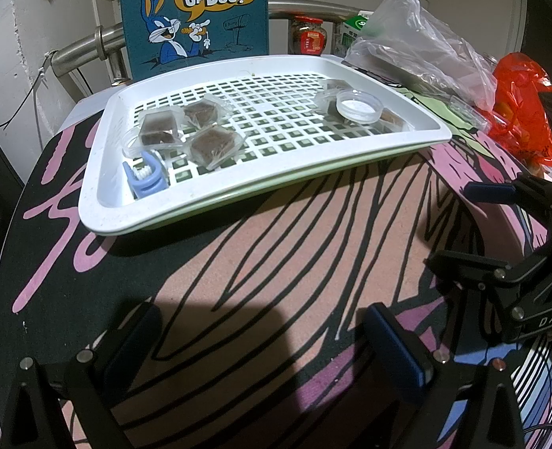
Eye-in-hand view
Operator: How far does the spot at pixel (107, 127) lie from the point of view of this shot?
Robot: Looks like 16.3 centimetres.
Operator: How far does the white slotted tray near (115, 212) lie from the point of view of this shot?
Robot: Looks like 10.3 centimetres.
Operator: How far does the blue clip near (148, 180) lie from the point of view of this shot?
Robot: Looks like 12.5 centimetres.
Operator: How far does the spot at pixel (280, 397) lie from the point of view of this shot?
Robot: Looks like 8.8 centimetres.
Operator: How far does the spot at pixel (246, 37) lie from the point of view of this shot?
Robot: Looks like 35.3 centimetres.
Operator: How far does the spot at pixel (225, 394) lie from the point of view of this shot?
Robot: Looks like 8.7 centimetres.
